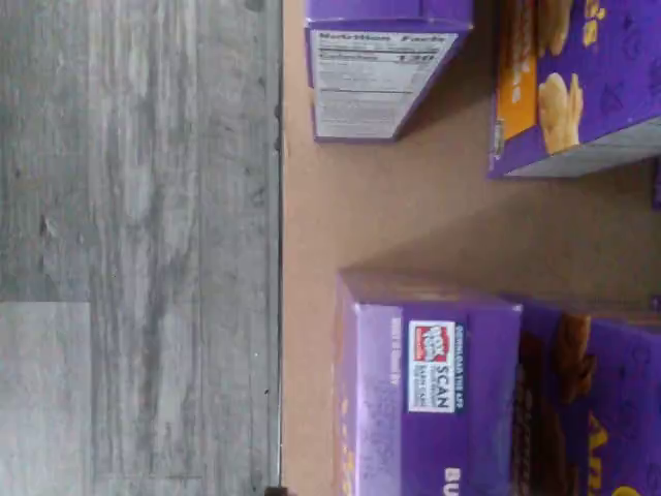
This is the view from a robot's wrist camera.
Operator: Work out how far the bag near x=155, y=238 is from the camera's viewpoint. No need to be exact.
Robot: I'd need a view that shows the bag, and this one doesn't.
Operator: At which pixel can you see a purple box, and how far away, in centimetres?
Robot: x=434, y=388, 17 centimeters
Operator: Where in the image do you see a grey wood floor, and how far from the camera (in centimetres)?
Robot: x=134, y=238, 43 centimeters
